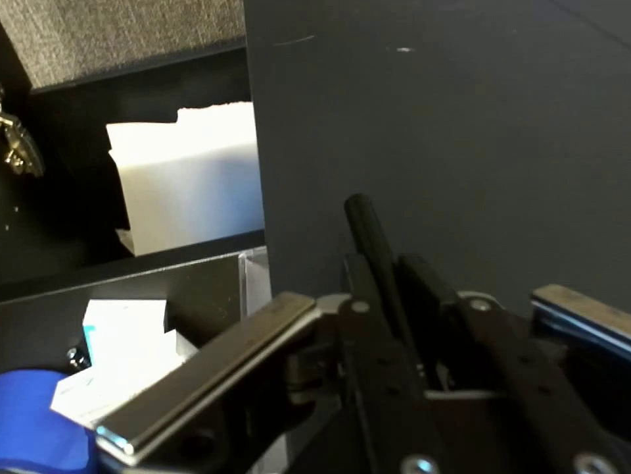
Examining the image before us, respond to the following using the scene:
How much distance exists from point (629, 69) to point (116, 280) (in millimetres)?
414

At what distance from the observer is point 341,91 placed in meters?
0.43

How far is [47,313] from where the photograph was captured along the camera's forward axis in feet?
1.11

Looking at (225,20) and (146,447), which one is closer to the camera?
(146,447)

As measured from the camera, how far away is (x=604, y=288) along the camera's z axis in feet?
0.78

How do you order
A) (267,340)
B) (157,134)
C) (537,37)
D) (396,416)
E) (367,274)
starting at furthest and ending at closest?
(157,134) > (537,37) > (367,274) > (267,340) > (396,416)

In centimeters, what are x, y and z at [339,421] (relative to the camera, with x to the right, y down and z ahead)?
(0.4, 3.4, 9.0)

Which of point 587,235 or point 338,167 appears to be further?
point 338,167

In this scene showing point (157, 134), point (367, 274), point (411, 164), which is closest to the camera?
point (367, 274)

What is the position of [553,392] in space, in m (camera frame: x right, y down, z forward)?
(0.043, 0.028, 0.087)

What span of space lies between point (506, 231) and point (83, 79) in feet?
1.93

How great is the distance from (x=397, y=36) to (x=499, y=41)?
102 millimetres

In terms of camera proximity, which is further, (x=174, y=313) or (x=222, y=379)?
(x=174, y=313)

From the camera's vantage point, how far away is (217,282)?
346mm

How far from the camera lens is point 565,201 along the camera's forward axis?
284 mm

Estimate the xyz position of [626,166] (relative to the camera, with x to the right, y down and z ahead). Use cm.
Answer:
(18.8, -4.2, 29.6)

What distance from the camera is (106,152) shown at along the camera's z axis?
2.235 ft

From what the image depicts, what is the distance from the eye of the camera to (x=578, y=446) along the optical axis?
7.2 cm

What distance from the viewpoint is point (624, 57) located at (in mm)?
391

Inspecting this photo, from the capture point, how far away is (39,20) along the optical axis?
0.68m

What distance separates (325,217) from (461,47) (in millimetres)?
257

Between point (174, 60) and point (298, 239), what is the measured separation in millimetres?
447

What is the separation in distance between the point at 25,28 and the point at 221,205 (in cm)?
36.4
